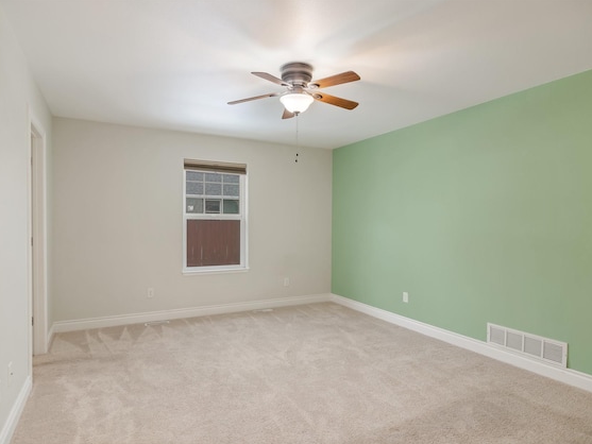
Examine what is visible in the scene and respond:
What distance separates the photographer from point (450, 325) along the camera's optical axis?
3.91 m

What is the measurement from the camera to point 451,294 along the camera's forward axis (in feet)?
12.9

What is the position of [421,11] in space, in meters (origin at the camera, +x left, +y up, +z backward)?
(-0.70, 1.18, -2.00)

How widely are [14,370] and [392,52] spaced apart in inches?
128

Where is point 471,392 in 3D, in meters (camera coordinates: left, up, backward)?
(-1.33, -1.30, -2.76)

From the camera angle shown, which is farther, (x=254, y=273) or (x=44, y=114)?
(x=254, y=273)

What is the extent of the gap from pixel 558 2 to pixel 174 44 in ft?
7.34

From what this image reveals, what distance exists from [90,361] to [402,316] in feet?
11.4

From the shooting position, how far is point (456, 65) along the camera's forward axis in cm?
270

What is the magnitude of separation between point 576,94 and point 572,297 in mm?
1633

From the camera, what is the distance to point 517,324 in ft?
10.9

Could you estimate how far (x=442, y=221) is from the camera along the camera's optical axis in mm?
4021

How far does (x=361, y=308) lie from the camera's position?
5.10 metres

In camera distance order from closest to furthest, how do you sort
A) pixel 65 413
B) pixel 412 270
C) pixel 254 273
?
pixel 65 413 < pixel 412 270 < pixel 254 273

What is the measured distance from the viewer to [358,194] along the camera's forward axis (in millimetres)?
5221

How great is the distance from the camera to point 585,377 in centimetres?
285

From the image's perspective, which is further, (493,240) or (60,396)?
(493,240)

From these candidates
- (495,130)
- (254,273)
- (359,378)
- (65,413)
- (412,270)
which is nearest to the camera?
(65,413)

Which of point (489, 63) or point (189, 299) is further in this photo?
point (189, 299)

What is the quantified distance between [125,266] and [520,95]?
4576 millimetres

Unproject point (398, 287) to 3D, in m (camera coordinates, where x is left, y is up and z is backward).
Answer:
(-1.29, -0.83, -4.55)

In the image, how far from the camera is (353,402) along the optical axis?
8.39ft

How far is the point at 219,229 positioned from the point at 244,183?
779 mm
